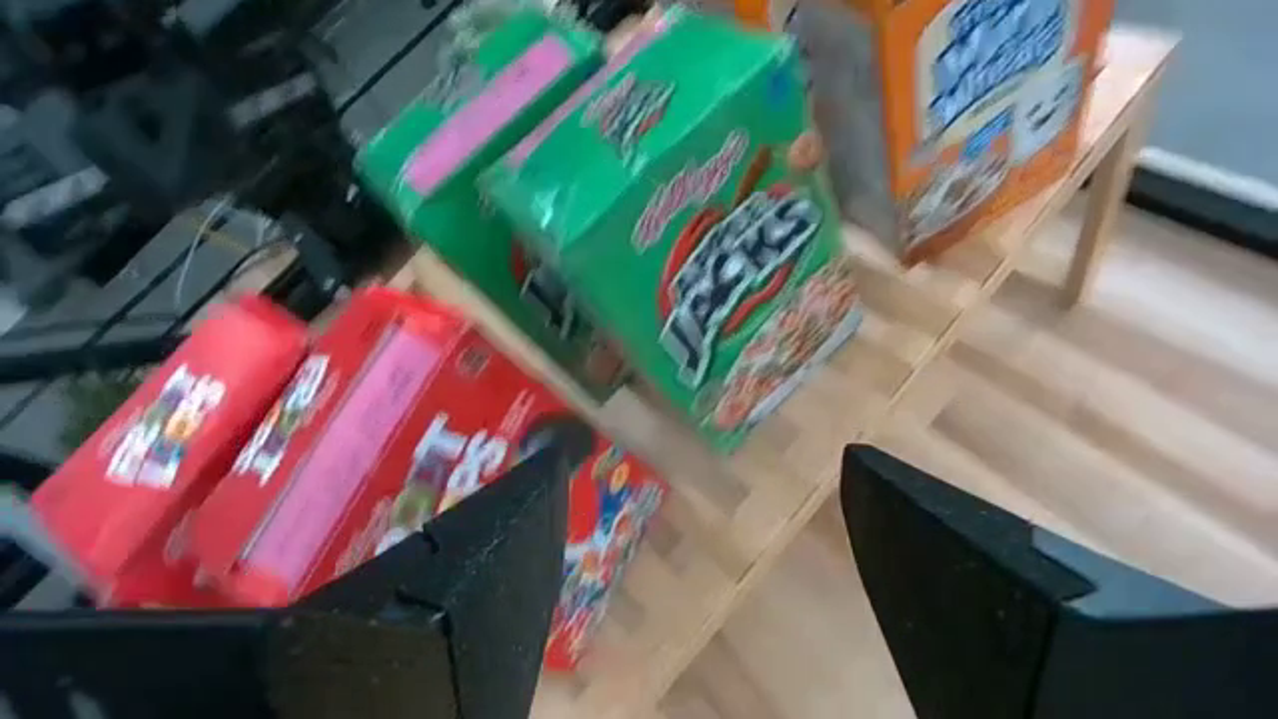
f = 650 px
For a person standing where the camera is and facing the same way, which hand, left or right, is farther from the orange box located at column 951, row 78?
Left.
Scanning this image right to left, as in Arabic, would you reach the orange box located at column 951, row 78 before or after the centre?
Before.
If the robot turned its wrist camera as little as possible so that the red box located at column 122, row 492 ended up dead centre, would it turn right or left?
Left.
